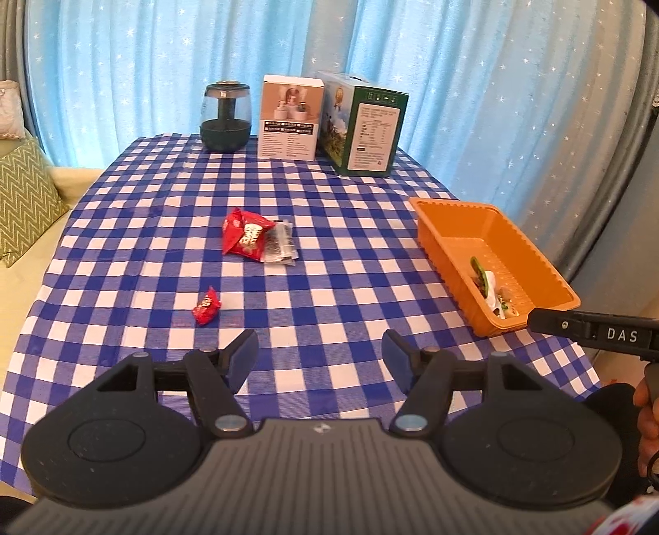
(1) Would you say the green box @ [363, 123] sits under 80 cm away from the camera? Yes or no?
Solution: Yes.
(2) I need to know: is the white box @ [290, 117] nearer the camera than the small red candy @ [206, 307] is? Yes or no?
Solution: No.
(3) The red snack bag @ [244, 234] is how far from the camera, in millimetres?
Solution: 404 mm.
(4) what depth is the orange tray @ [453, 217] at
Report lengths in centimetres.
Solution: 51.6 cm.
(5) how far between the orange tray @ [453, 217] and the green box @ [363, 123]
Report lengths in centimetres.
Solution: 26.4 cm.
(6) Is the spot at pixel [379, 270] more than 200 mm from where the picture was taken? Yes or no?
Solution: Yes.
